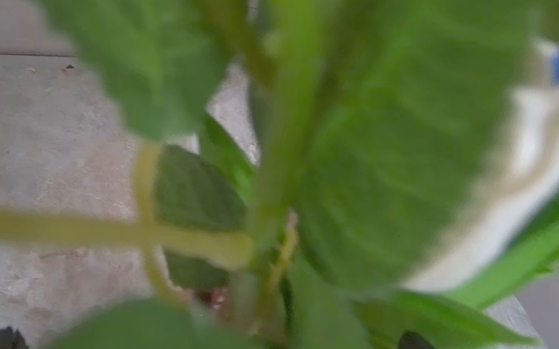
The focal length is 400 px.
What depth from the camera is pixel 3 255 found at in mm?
260

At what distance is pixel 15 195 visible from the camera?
0.28 metres

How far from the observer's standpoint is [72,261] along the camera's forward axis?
288mm

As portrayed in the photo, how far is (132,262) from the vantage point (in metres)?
0.32

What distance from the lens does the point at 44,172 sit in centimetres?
29.8

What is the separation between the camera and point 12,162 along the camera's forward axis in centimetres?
28.5
